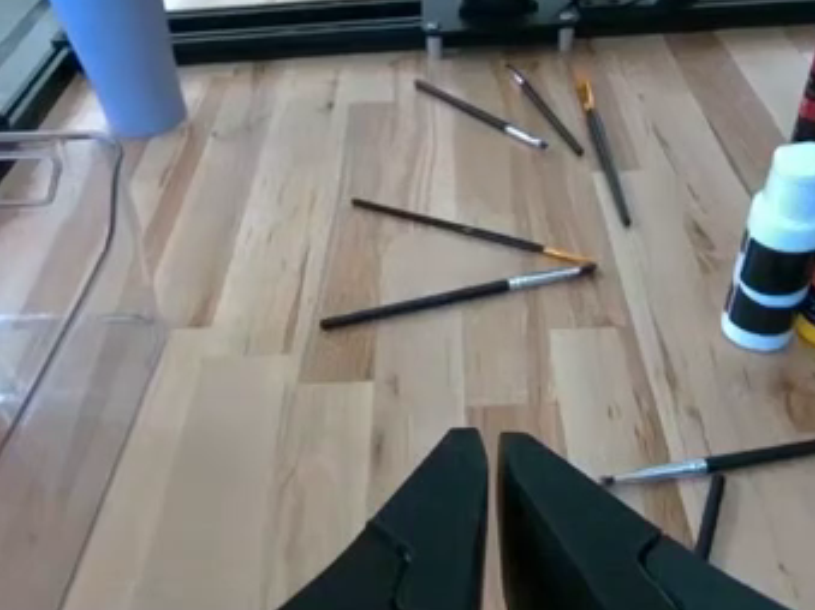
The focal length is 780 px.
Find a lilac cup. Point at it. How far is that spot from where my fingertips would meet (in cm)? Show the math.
Where the fingertips would meet: at (491, 481), depth: about 11.0 cm
Lilac cup: at (114, 15), depth: about 51.4 cm
Forward = object depth - fingertip depth = 51.4 - 11.0 = 40.4 cm
Right of the fingertips: about -21.3 cm
Down from the fingertips: about -23.8 cm
Straight-line distance = sqrt(forward^2 + right^2 + down^2) = sqrt(40.4^2 + (-21.3)^2 + (-23.8)^2) = 51.5 cm
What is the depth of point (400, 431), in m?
0.359
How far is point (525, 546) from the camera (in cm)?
8.5
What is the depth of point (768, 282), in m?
0.351
